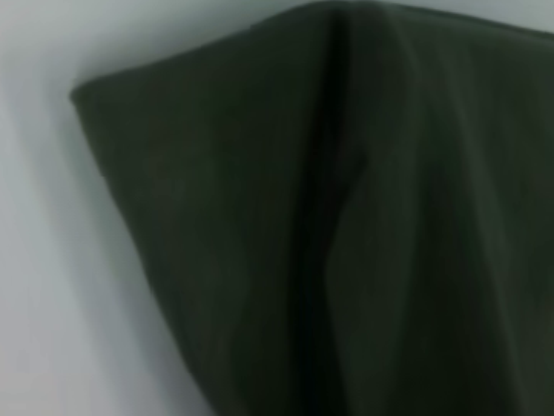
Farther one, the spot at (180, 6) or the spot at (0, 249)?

The spot at (180, 6).

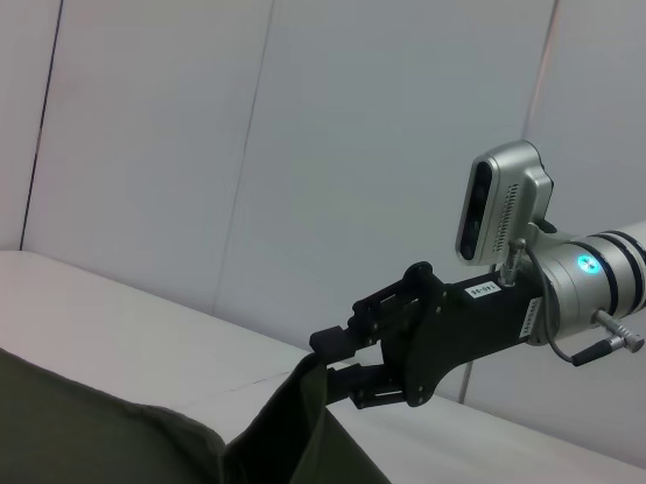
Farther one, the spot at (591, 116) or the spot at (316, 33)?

The spot at (316, 33).

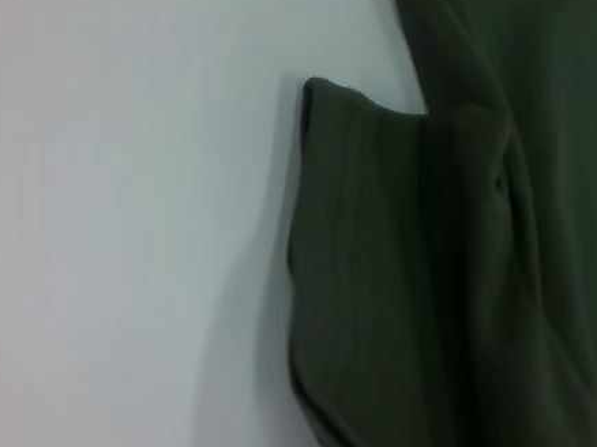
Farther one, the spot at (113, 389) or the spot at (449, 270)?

The spot at (449, 270).

